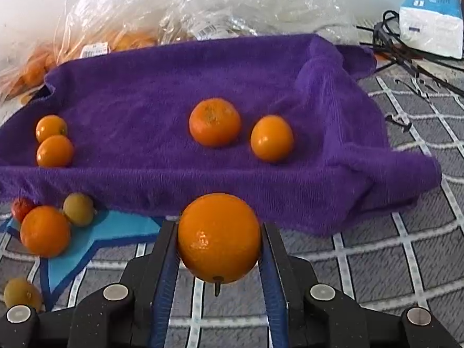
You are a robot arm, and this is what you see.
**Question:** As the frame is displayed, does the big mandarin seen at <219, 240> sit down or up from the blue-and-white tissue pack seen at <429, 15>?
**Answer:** Down

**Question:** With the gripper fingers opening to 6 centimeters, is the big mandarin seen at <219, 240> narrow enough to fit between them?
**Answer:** Yes

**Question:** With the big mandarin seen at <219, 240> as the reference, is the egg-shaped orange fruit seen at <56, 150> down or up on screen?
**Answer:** Up

